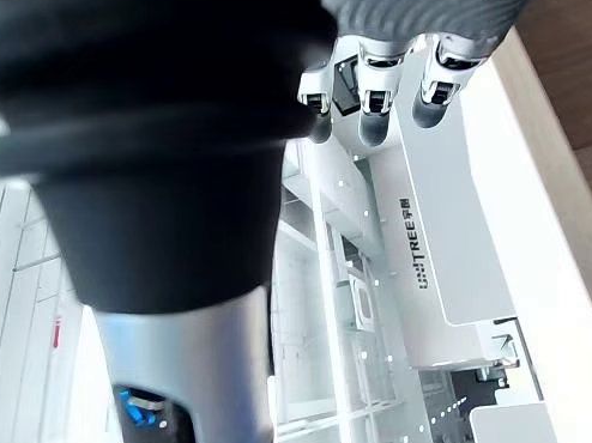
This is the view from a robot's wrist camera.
Verify: point <484, 164> has smaller depth from the camera than point <265, 161>. -> No.
What's the distance to point <324, 7> from the camera position? Tell me briefly. -> Estimated at 0.062m.
Quick one: depth of point <254, 395>? Tell me briefly. -> Around 0.069m.
Work out how far point <116, 389> is from the camera's viewpoint. Tell me briefly. -> About 0.066m from the camera.
Depth of point <218, 301> from the viewer? Tell me briefly. -> Somewhere near 0.063m.
